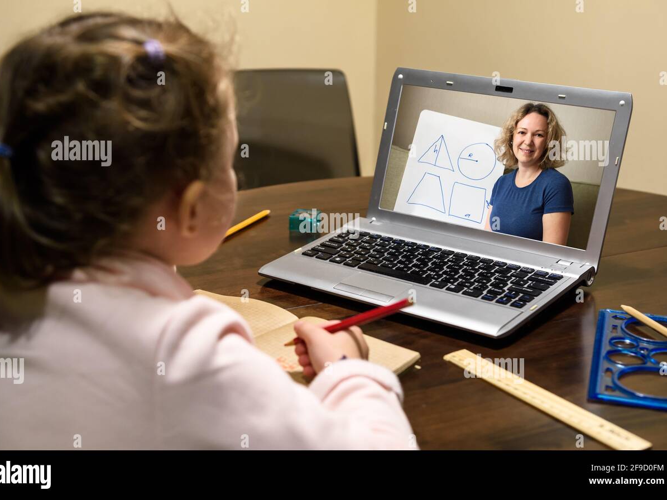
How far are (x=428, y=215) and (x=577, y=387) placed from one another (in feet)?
1.51

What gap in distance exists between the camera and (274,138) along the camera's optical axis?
1890 millimetres

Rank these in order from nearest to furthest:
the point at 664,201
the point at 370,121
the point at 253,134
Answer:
1. the point at 664,201
2. the point at 253,134
3. the point at 370,121

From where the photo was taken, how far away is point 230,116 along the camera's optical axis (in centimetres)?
66

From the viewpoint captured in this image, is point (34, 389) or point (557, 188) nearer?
point (34, 389)

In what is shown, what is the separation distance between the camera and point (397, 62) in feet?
9.39

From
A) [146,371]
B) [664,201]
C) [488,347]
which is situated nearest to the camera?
[146,371]

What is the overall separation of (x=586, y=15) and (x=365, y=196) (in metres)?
1.05

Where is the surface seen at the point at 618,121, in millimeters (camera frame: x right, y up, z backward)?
(405, 183, -1027)

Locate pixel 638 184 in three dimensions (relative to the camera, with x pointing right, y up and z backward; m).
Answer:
(0.89, 0.19, -2.10)

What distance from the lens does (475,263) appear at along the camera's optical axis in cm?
105

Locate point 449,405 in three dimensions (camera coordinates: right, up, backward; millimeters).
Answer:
(119, -161, -746)

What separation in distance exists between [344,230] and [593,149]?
0.40 meters

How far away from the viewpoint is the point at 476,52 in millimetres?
2485

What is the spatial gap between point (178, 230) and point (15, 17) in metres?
1.98

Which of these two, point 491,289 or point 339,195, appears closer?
point 491,289

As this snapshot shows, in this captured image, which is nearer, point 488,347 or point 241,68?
point 488,347

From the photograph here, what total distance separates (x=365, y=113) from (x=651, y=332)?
2.26 m

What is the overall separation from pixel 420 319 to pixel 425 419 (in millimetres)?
231

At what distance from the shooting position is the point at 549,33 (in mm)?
2215

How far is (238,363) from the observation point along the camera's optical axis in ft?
1.84

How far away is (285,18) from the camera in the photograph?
107 inches
